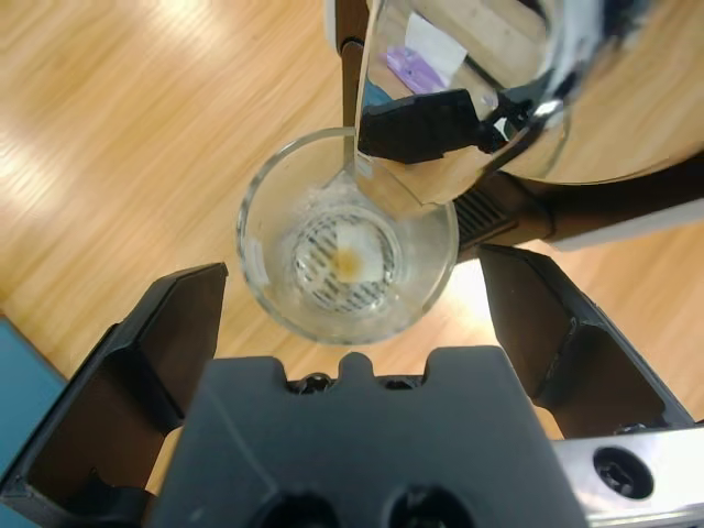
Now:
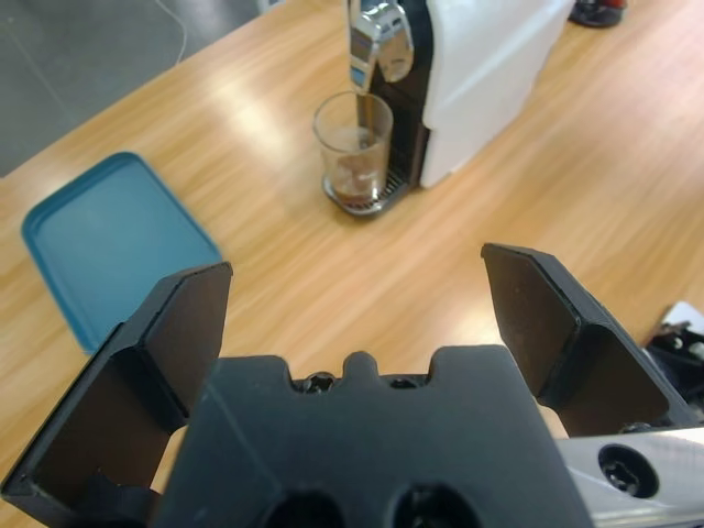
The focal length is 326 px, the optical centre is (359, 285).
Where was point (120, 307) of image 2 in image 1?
out of view
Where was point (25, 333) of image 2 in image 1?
out of view
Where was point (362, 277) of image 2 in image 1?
hidden
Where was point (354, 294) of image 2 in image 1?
hidden
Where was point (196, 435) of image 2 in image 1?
on the gripper
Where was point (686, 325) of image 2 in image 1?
out of view
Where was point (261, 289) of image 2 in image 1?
hidden
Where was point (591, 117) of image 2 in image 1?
out of view
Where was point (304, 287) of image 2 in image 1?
hidden
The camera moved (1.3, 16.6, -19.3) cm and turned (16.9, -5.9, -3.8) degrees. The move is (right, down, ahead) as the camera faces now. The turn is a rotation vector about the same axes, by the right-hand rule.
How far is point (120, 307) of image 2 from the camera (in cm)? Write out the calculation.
Same point in image 1: out of view, so can't triangulate
Depth by eye ≈ 36.1 cm
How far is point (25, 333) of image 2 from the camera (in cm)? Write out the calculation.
Same point in image 1: out of view, so can't triangulate
Depth by eye ≈ 35.7 cm
